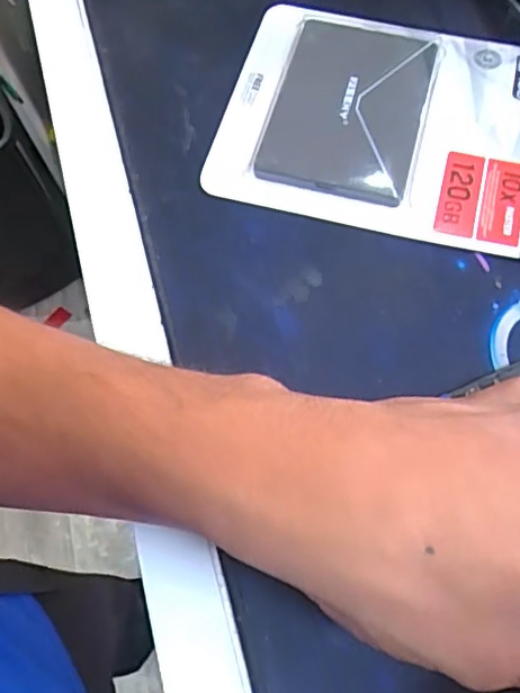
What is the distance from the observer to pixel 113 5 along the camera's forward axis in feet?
1.112

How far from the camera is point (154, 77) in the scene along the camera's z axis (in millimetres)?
313

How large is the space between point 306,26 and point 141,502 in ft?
0.835

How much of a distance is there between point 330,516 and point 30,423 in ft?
0.311

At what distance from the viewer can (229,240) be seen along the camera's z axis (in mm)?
277

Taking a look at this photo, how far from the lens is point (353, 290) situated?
264 mm

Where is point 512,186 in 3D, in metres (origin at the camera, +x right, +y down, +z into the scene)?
(0.115, -0.073, 0.276)

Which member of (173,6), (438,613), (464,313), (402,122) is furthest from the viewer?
(173,6)

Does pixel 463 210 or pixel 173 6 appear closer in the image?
pixel 463 210

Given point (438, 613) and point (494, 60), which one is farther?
point (494, 60)

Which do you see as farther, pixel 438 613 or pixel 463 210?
pixel 463 210

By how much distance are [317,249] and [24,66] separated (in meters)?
1.292

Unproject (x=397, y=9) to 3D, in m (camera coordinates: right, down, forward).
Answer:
(0.080, -0.195, 0.347)

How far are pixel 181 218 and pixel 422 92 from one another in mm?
131

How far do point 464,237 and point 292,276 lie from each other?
7.8cm

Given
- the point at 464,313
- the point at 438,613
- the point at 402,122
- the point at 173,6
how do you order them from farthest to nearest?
the point at 173,6 > the point at 402,122 > the point at 464,313 > the point at 438,613

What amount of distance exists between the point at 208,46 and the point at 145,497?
0.775ft

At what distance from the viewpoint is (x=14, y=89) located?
1128mm

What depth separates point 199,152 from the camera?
29.5 centimetres

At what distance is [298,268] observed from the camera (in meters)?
0.267

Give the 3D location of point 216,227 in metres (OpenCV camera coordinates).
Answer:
(-0.019, -0.053, 0.280)

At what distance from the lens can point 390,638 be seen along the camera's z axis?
174mm

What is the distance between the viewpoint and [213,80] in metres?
0.305
